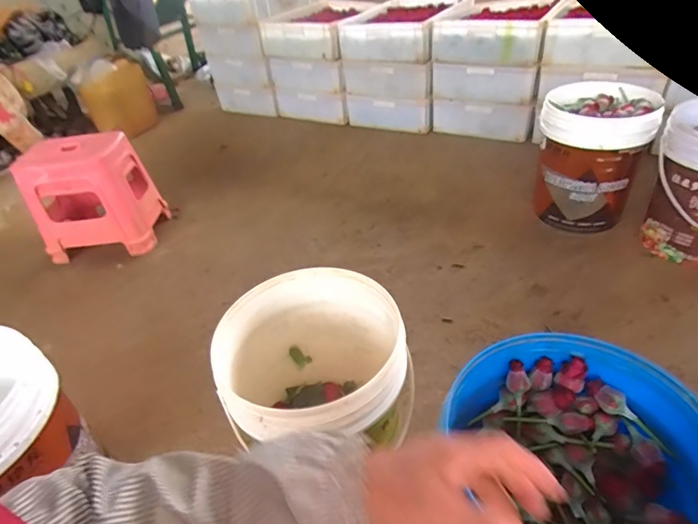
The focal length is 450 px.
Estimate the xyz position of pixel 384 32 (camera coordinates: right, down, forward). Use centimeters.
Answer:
(15.1, -97.8, 190.0)

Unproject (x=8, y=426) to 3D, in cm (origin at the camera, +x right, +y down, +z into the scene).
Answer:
(-49.4, 23.9, 64.6)

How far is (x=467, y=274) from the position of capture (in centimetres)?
130.5

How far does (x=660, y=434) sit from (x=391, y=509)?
17.97 inches

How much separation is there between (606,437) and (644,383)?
0.09 m

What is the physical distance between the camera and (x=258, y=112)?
7.823 feet

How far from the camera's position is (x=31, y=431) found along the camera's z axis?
2.200 ft

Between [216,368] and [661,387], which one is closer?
[661,387]

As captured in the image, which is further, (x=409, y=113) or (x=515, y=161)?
(x=409, y=113)

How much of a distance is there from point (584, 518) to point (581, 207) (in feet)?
3.24

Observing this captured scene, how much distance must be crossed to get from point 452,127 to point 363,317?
1.42 meters

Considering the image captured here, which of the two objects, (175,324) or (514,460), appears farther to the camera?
(175,324)

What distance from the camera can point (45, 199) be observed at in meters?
1.35

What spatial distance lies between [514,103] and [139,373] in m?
1.64

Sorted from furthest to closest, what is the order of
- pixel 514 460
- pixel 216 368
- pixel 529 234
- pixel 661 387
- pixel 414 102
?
pixel 414 102 > pixel 529 234 > pixel 216 368 > pixel 661 387 > pixel 514 460

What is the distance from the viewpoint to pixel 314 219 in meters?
1.52

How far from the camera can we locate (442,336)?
1126 mm

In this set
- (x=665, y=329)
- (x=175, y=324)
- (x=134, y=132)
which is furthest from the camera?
(x=134, y=132)

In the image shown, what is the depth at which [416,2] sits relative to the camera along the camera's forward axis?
221.7cm

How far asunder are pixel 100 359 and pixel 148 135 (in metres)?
1.60

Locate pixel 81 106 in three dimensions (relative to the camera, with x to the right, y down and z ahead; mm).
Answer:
(-1319, -768, 2199)

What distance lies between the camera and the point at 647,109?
1181 mm

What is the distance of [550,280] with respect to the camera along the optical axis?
123.8 centimetres
